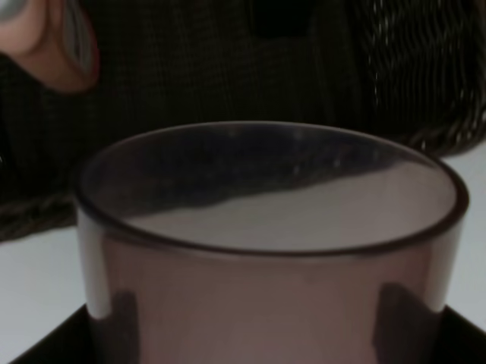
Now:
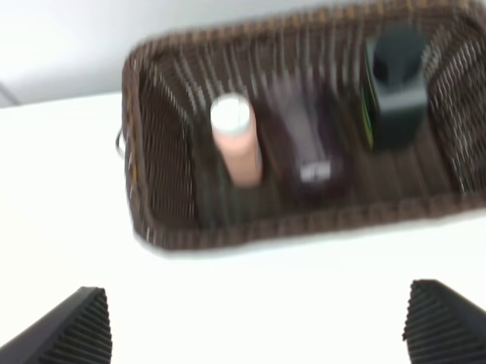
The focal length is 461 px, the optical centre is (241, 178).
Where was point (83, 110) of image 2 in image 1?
out of view
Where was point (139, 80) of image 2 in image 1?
out of view
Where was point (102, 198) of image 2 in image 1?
out of view
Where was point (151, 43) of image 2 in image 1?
out of view
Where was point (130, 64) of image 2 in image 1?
out of view
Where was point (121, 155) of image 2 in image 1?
out of view
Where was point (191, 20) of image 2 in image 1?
out of view
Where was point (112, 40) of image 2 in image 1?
out of view
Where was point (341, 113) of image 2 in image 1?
out of view
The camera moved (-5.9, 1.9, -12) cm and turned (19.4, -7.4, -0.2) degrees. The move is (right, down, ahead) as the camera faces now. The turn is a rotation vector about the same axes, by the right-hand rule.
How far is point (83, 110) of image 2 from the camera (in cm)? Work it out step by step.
Same point in image 1: out of view, so can't triangulate
Depth ~ 47.0 cm
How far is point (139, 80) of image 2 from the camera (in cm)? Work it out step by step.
Same point in image 1: out of view, so can't triangulate
Depth ~ 37.7 cm
